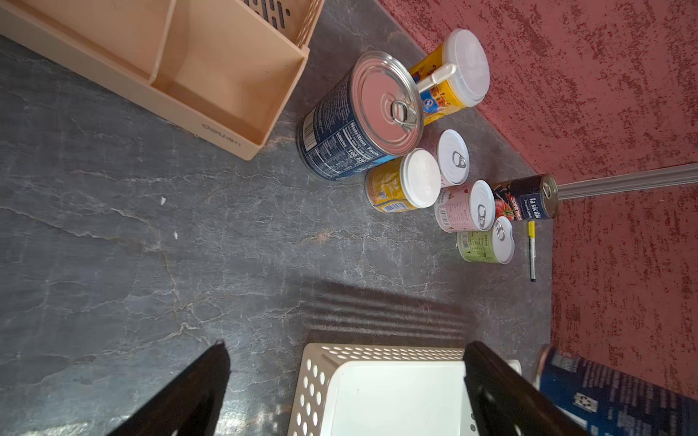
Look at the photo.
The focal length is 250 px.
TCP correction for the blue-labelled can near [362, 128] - 1.3 cm right and 5.9 cm up
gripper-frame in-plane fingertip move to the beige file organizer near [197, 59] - 13.4 cm left and 10.6 cm up
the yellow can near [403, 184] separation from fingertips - 21.1 cm
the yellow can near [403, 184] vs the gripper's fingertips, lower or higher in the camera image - higher
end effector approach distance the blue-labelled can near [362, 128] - 14.1 cm
